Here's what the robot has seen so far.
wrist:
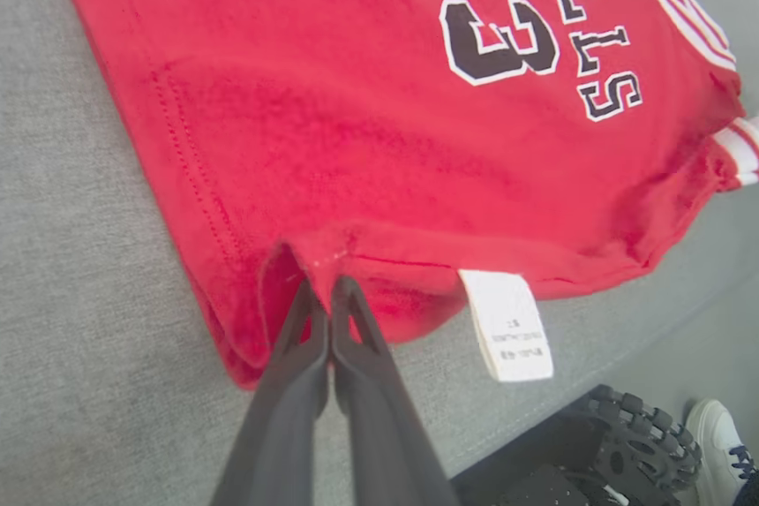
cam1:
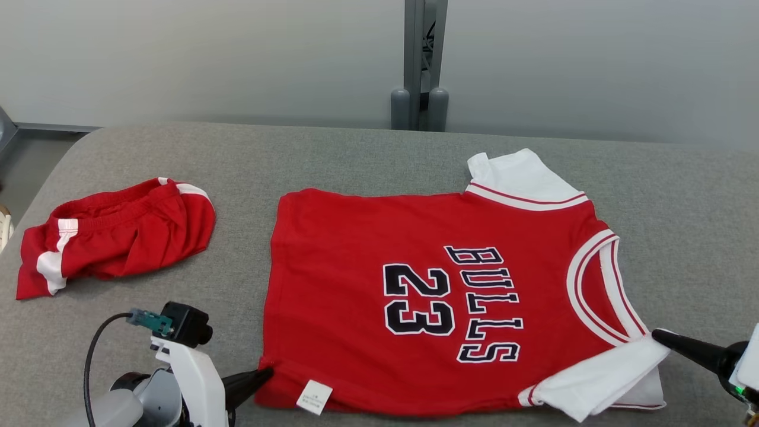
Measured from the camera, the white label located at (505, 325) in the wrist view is eleven centimetres away.
